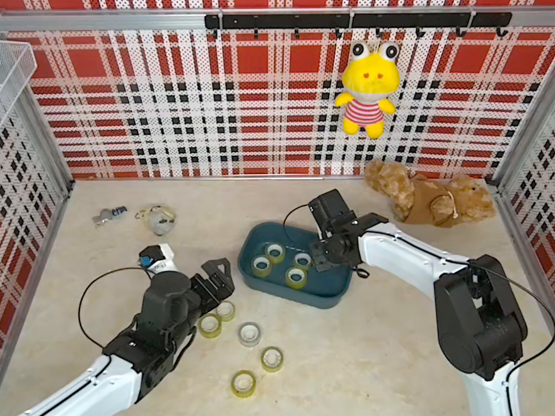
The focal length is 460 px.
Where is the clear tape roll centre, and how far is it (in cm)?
(249, 333), 95.3 cm
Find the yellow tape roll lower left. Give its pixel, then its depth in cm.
(243, 384), 89.0 cm
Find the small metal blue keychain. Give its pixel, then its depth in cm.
(106, 215), 114.5 cm
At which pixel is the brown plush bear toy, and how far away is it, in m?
(413, 200), 1.079 m
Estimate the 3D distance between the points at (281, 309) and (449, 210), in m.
0.435
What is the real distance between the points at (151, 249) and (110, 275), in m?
0.074
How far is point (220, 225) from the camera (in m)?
1.149
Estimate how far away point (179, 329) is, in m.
0.692
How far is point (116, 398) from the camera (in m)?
0.561
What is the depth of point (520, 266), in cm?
108.5
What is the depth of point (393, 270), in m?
0.686
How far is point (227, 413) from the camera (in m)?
0.862
